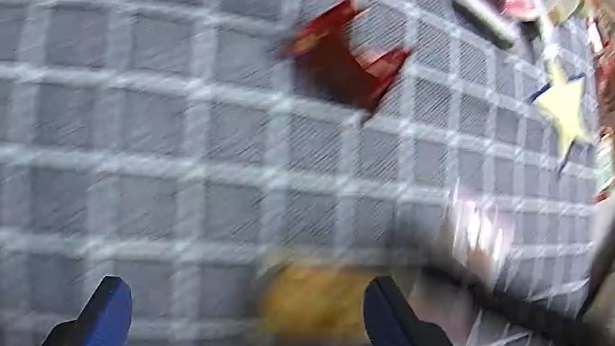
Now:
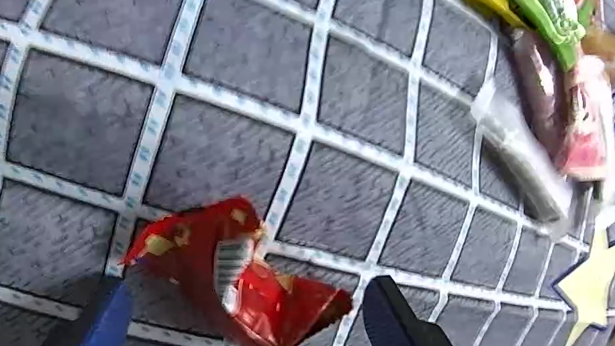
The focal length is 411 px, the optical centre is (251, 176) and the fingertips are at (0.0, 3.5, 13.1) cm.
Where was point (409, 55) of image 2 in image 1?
out of view
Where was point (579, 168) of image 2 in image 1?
[516, 12]
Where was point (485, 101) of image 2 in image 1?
out of view
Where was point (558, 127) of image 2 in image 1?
out of view
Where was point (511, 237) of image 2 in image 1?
[488, 56]
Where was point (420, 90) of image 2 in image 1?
out of view
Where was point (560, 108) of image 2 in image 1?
out of view
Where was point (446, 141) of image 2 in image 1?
out of view
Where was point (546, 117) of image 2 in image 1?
out of view
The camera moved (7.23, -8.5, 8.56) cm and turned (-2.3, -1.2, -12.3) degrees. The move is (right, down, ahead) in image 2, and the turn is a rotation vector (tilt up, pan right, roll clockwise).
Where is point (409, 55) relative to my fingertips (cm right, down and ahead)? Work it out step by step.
Same point in image 1: out of view, so can't triangulate
Depth by eye ~ 13.8 cm
Right of the camera ~ 5.8 cm
Down from the camera ~ -4.4 cm
From the fingertips = (right, down, depth) - fingertips = (5.8, -4.4, 13.8) - (0.0, 3.5, 13.1) = (5.8, -7.9, 0.7) cm
Between the fingers? no
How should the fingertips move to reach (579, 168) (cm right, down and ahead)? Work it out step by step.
Same point in image 1: (516, 12)
Lens distortion: too large to triangulate
Depth by eye ~ 15.5 cm
Right of the camera ~ 16.2 cm
Down from the camera ~ -0.4 cm
From the fingertips = (right, down, depth) - fingertips = (16.2, -0.4, 15.5) - (0.0, 3.5, 13.1) = (16.2, -3.9, 2.4) cm
Between the fingers? no
